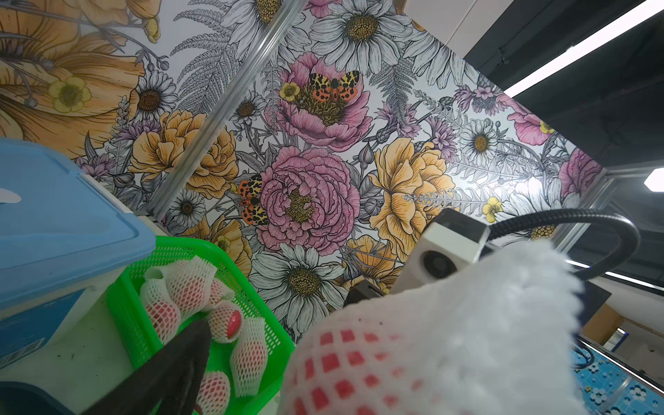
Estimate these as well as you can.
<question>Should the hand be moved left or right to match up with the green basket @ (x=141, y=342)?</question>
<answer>left</answer>
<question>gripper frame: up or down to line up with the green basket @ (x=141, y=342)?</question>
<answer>down</answer>
